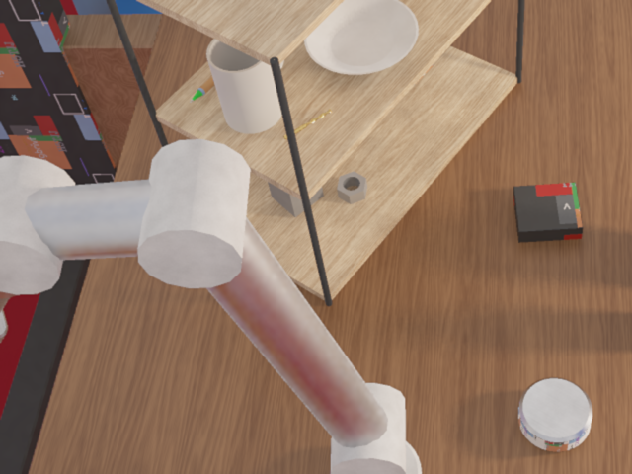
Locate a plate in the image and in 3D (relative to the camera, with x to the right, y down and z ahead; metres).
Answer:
[363,37], at (0.062, -0.257, 1.360)

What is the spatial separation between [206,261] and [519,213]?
71.9cm

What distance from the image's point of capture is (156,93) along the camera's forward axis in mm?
1687

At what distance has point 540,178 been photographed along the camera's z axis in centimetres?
149.2

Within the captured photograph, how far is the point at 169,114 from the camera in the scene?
1.332 m

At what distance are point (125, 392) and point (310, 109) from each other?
43.9cm

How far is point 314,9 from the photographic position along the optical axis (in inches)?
42.58

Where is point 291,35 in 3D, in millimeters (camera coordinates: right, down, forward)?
(-24, -203, 1064)

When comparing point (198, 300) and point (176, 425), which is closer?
point (176, 425)

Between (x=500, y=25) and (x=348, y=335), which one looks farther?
(x=500, y=25)

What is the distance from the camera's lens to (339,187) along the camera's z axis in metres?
1.488

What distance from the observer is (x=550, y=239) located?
142.5 cm

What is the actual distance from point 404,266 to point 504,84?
34.8 cm

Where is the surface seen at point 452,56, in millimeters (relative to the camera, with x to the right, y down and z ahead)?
(211, -278, 1633)

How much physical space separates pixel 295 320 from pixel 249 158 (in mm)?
388

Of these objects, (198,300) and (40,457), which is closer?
(40,457)

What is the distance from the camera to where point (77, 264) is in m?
2.358

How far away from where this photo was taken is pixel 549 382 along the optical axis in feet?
4.168

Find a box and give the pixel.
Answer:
(547, 212)
